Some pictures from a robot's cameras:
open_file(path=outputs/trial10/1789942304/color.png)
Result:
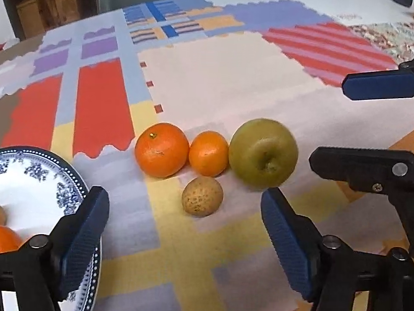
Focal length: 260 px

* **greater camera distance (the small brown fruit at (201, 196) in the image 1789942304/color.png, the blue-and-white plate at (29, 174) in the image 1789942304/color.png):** the blue-and-white plate
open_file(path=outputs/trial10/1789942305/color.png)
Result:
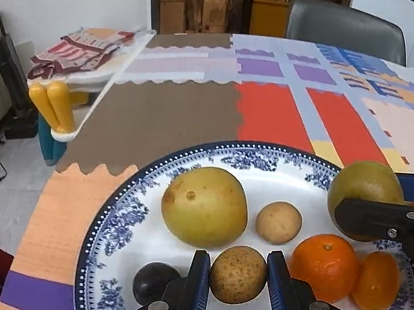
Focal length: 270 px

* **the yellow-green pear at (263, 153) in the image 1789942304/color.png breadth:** 4.6 centimetres
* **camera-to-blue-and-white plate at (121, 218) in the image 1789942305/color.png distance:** 15.9 centimetres
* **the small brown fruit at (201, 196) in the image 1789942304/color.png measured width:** 2.7 centimetres
